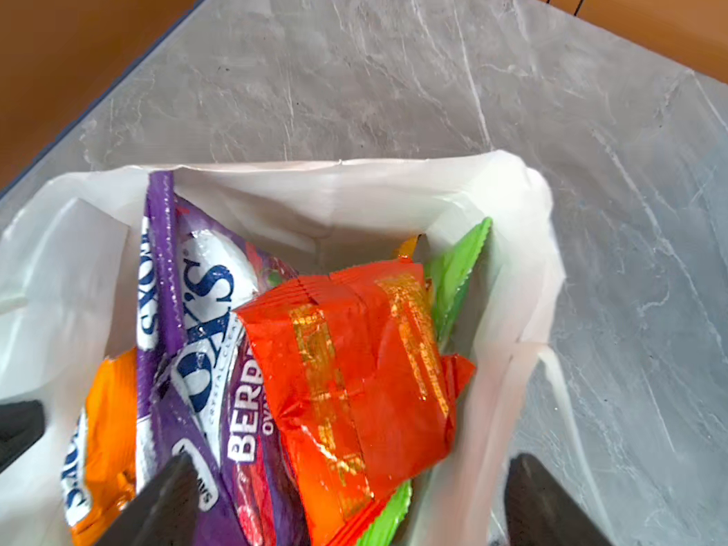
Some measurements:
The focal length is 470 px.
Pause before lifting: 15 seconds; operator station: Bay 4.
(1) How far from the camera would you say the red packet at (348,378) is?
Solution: ~17.1 centimetres.
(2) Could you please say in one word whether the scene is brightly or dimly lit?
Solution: Brightly
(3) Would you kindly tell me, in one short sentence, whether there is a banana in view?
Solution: No, there is no banana in view.
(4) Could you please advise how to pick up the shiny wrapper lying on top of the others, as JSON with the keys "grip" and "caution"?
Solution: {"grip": "gently pinch a raised fold of the wrapper from above", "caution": "avoid squeezing hard or catching the wrappers beneath it"}
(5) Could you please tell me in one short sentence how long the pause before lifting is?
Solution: The pause before lifting is 15 seconds.
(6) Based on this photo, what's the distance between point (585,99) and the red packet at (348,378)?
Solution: ~44.5 centimetres.
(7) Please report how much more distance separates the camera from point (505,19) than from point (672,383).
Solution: ~11.6 centimetres.
